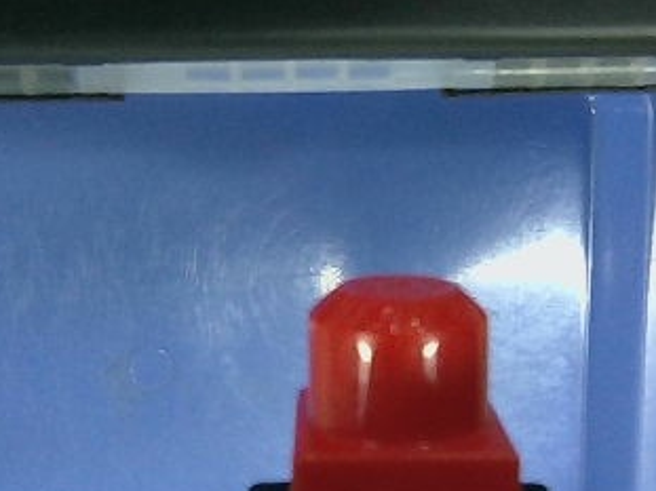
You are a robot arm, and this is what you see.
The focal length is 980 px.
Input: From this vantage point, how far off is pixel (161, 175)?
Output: 14.3 in
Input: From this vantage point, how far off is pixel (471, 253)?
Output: 14.9 in
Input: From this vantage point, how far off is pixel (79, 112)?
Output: 14.0 in
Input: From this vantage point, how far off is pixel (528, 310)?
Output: 15.2 in
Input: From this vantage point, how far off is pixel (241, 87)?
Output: 7.7 in
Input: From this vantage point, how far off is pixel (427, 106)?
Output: 14.4 in
